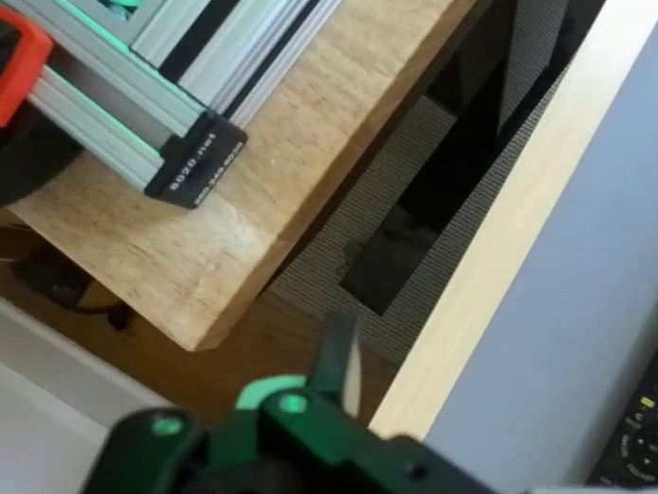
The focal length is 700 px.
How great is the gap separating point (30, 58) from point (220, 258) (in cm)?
9.9

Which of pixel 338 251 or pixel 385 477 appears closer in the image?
pixel 385 477

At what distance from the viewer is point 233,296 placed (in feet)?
0.963

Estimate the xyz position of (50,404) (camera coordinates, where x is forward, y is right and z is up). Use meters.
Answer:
(0.929, -0.347, -0.199)

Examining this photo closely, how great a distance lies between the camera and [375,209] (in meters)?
1.031

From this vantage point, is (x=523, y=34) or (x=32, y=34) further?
(x=523, y=34)

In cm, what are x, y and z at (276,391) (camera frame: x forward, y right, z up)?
(11.8, -0.9, -2.4)

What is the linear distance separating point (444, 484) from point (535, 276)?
15.35 inches

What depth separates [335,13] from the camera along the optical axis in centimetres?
28.7

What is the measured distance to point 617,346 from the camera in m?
0.442

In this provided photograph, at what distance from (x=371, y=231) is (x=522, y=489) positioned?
0.614 metres

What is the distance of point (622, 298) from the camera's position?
443 mm

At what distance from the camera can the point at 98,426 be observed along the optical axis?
3.015ft

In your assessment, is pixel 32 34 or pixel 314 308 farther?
pixel 314 308

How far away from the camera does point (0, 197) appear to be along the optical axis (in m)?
0.298

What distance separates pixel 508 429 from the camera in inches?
17.88

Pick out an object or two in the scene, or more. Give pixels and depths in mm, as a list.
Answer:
- wooden table (314,118): 284 mm

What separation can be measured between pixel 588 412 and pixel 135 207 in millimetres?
314
